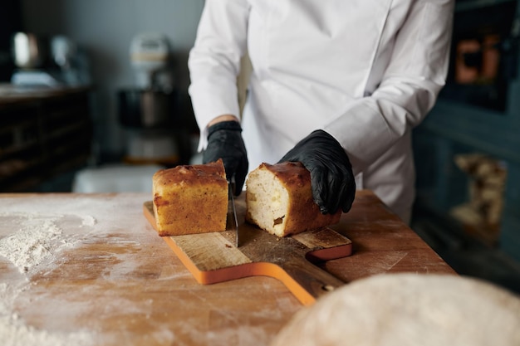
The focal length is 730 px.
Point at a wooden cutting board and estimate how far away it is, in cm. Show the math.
Pixel: (261, 255)
Edge pixels: (151, 224), (347, 255)
Span in pixels = √((347 - 151)² + (255 - 224)²) = 198 px
Real span ≈ 30.2 cm
Depth = focal length · real span / span in pixels = 730 · 30.2 / 198 = 111.3 cm
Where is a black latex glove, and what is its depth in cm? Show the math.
Pixel: (326, 171)
Edge pixels: (308, 135), (346, 211)
Span in pixels = √((346 - 308)² + (211 - 135)²) = 85 px
Real span ≈ 14.2 cm
Depth = focal length · real span / span in pixels = 730 · 14.2 / 85 = 122.0 cm
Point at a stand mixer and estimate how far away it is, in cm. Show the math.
Pixel: (149, 103)
Edge pixels: (149, 33), (149, 161)
Span in pixels = 161 - 33 = 128 px
Real span ≈ 63.5 cm
Depth = focal length · real span / span in pixels = 730 · 63.5 / 128 = 362.1 cm
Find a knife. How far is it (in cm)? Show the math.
Pixel: (233, 210)
Edge pixels: (231, 177), (235, 246)
Span in pixels = √((235 - 231)² + (246 - 177)²) = 69 px
Real span ≈ 12.2 cm
Depth = focal length · real span / span in pixels = 730 · 12.2 / 69 = 129.1 cm
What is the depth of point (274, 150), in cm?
161.9
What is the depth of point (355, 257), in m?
1.152
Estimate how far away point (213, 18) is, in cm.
159.4
